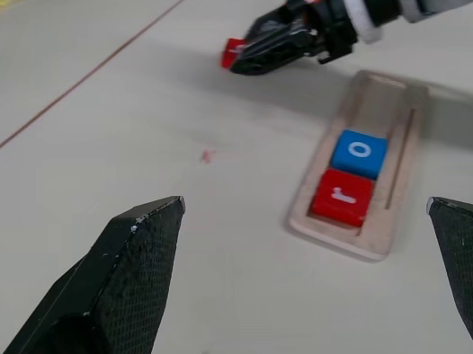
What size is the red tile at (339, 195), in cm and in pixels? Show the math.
Physical span ≈ 3.0 cm
Endpoints: (317, 189), (367, 204)
Span in the image = √((367 - 317)² + (204 - 189)²) = 52 px
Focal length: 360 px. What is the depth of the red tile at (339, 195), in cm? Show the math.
Depth = focal length · physical span / span in the image = 360 · 3.0 / 52 = 20.8 cm
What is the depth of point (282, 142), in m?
0.24
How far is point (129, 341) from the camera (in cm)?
6.7
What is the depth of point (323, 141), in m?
0.24
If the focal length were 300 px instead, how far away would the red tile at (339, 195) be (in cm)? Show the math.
Depth = focal length · physical span / span in the image = 300 · 3.0 / 52 = 17.3 cm
